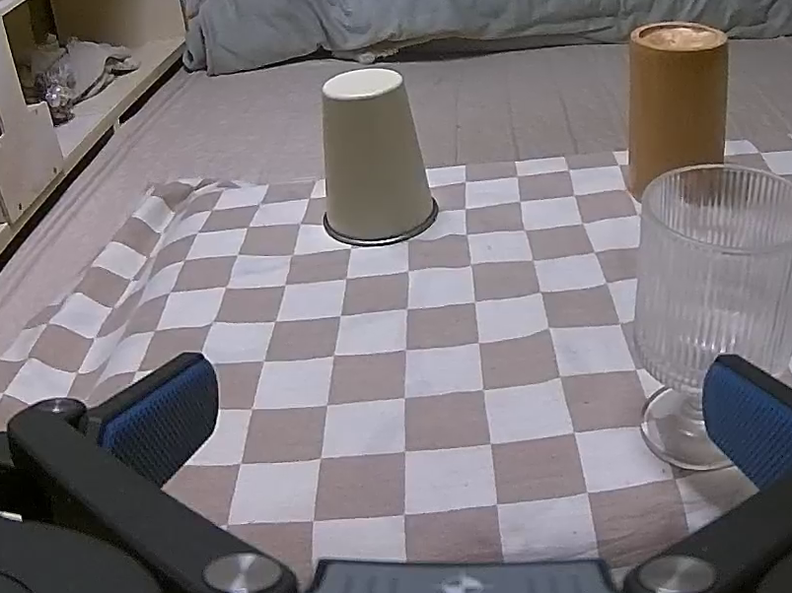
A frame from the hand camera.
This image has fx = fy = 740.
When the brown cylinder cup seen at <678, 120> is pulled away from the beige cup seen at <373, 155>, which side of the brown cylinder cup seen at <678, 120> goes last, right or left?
left

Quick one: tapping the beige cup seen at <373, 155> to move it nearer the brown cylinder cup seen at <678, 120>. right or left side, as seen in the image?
left

